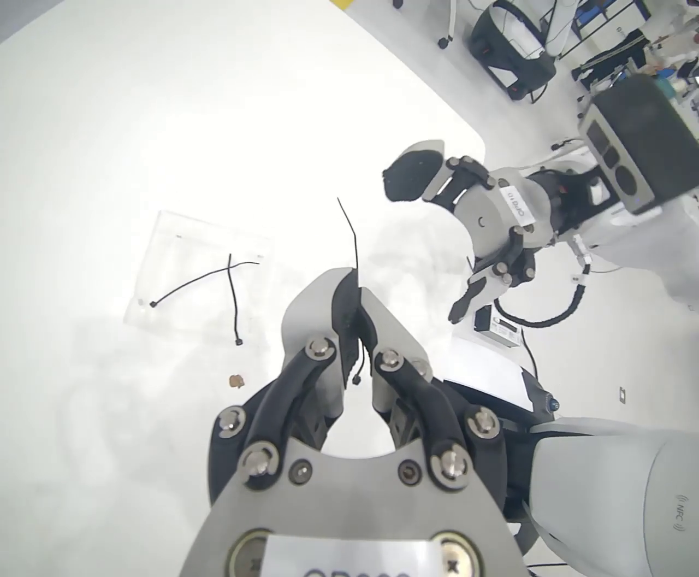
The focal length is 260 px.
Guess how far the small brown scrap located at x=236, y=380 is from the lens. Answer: about 9.4 inches
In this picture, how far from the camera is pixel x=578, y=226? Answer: about 8.4 inches
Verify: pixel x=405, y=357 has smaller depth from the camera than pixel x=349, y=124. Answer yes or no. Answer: yes
